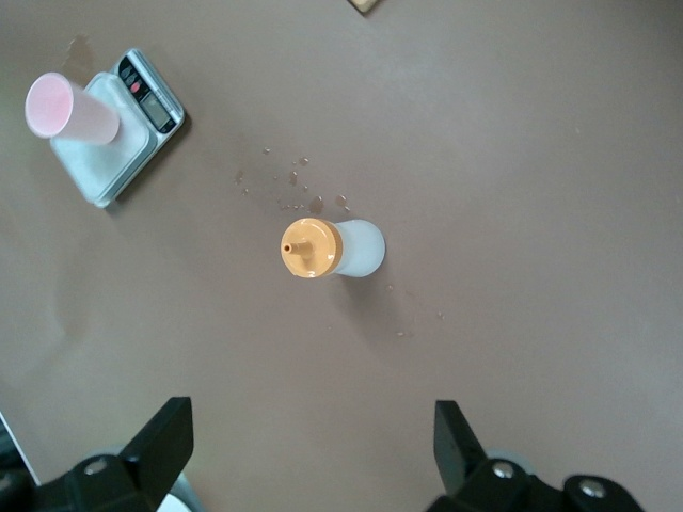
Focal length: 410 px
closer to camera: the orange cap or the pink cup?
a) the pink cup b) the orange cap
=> b
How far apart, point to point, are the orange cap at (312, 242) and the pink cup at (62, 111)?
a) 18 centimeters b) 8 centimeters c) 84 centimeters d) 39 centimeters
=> d
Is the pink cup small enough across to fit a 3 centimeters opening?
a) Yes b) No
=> b
